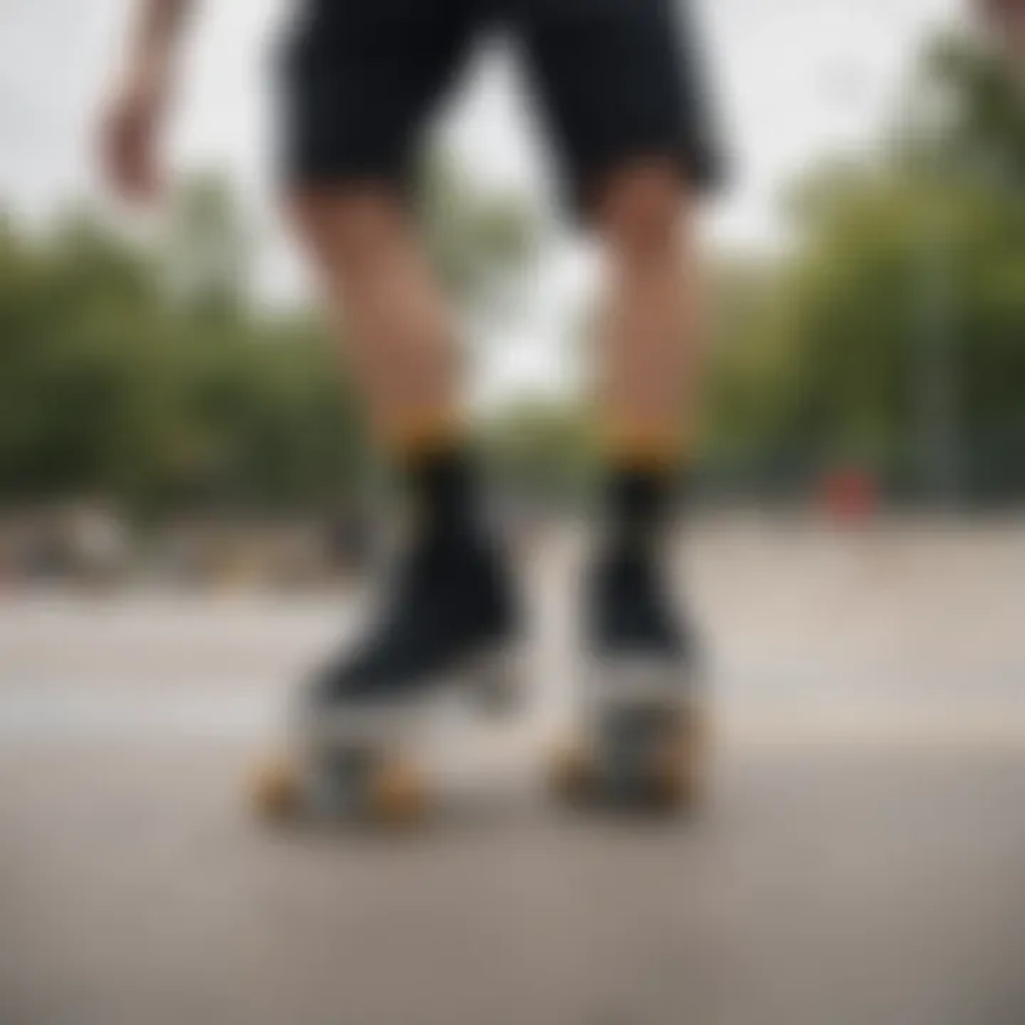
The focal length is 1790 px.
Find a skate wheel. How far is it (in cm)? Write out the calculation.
Location: (681, 766)
Opposite edges: (672, 807), (692, 713)
Span in the image = √((692 - 672)² + (807 - 713)²) = 96 px
True span ≈ 7.6 cm
Depth = focal length × true span / span in the image = 1790 × 7.6 / 96 = 141.7 cm
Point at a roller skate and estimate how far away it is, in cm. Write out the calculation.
Location: (399, 689)
Opposite edges: (308, 817), (493, 547)
Span in the image = √((493 - 308)² + (817 - 547)²) = 327 px
True span ≈ 25.8 cm
Depth = focal length × true span / span in the image = 1790 × 25.8 / 327 = 141.2 cm
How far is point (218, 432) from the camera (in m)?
1.35
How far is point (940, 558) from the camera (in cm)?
140.4
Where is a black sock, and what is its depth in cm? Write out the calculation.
Location: (444, 493)
Opposite edges: (432, 449), (457, 541)
Span in the image = √((457 - 432)² + (541 - 449)²) = 95 px
True span ≈ 7.5 cm
Depth = focal length × true span / span in the image = 1790 × 7.5 / 95 = 141.3 cm
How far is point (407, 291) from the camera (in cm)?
137.7
